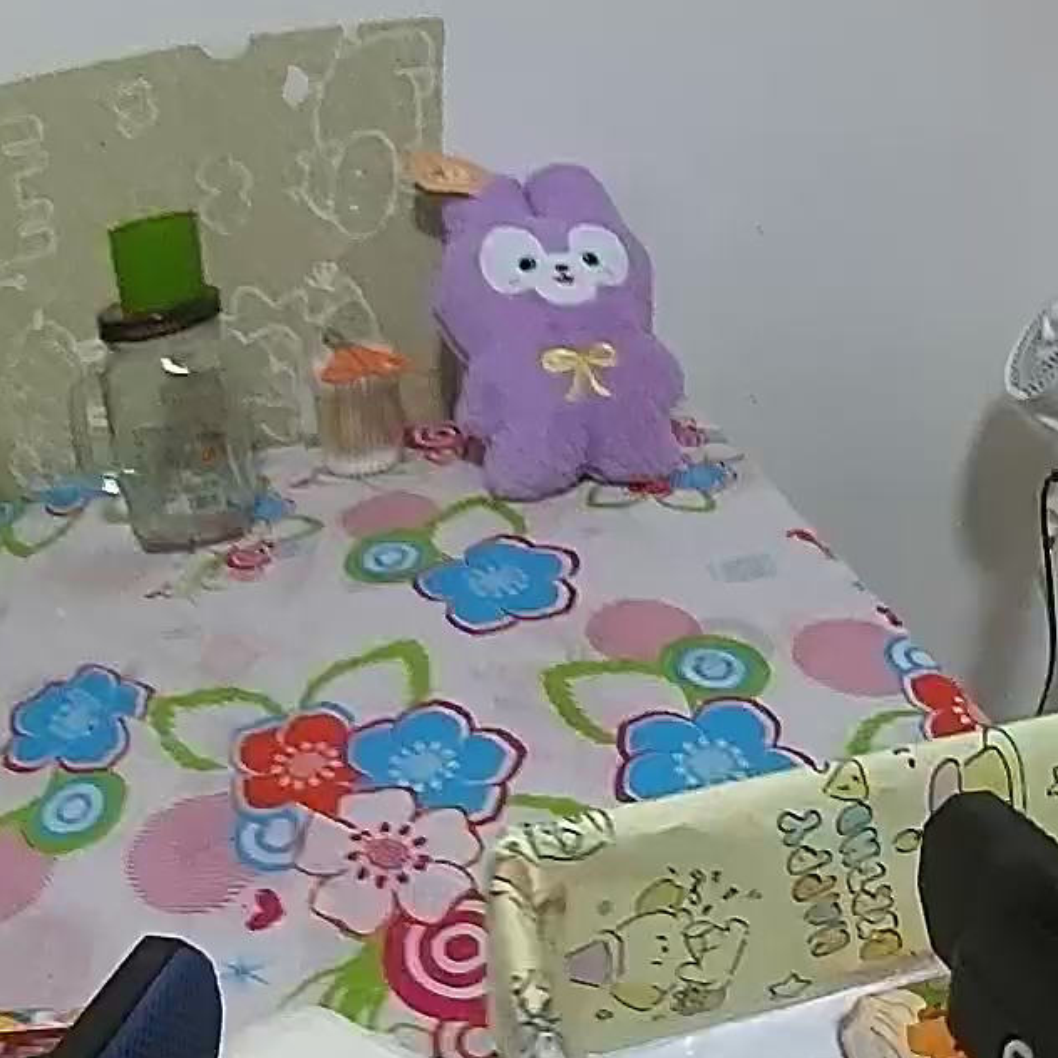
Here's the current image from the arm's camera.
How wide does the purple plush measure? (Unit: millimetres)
119
